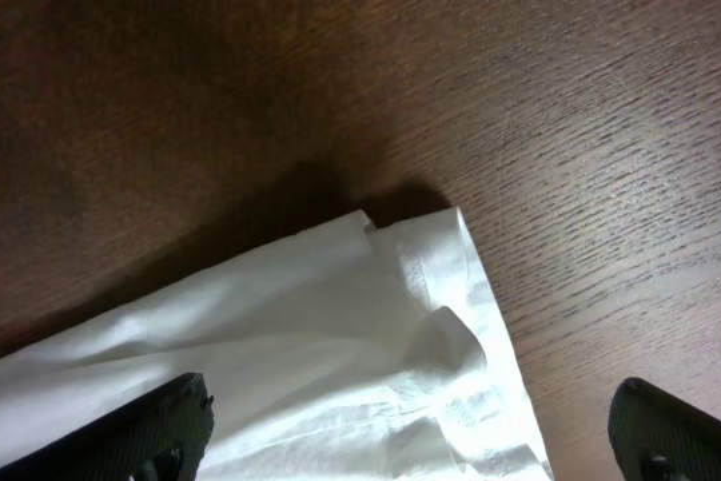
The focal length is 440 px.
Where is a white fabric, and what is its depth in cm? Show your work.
Pixel: (338, 329)
Opposite edges: (32, 344), (510, 344)
Apparent size = 510 - 32 = 478 px
Actual size ≈ 16.4 cm
Depth = focal length * actual size / apparent size = 440 * 16.4 / 478 = 15.1 cm
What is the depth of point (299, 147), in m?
0.12
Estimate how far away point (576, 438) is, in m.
0.21
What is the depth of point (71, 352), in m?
0.14
